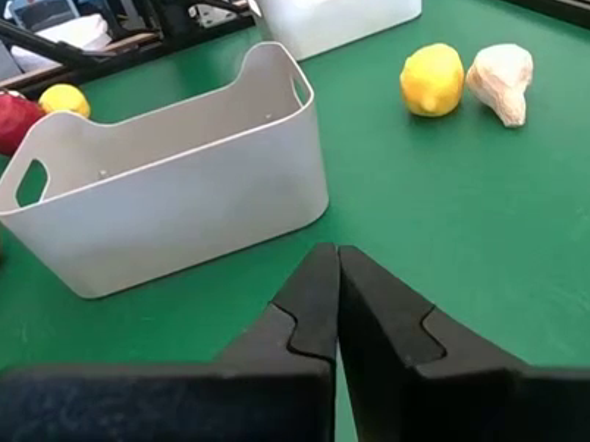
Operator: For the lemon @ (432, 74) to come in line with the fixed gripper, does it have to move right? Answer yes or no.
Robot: No.
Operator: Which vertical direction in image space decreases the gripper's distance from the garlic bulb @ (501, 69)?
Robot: Up.
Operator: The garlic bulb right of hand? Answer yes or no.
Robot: Yes.
